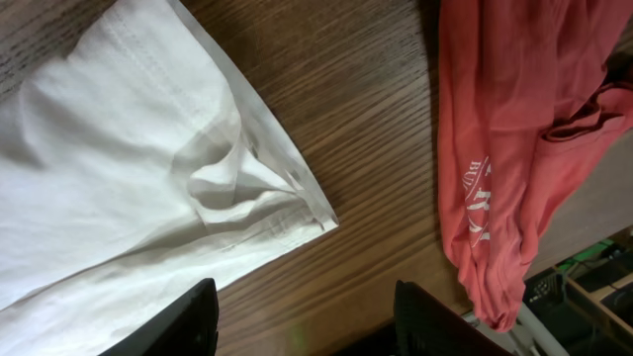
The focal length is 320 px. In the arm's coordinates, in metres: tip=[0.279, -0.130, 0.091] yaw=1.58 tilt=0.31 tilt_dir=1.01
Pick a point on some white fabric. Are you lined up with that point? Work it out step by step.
White fabric: pixel (161, 194)
Spot straight below the gripper: (266, 142)
Offset right in the picture: about -0.061 m
Offset up in the picture: about -0.026 m
Picture right, in the arm's axes = (cos(yaw), sin(yaw)) = (cos(1.58), sin(1.58)) = (-0.009, 1.000)
Picture up, in the arm's axes = (-sin(yaw), cos(yaw)) = (-1.000, -0.009)
Move = offset right * picture right + offset up * picture up = -0.061 * (-0.009, 1.000) + (-0.026) * (-1.000, -0.009) = (0.027, -0.061) m
New position = tip + move = (0.279, -0.130) + (0.027, -0.061) = (0.306, -0.191) m
Distance to move = sqrt(0.027^2 + (-0.061)^2) = 0.067 m
Lined up (within 0.02 m)? 0.067 >= 0.02, so no
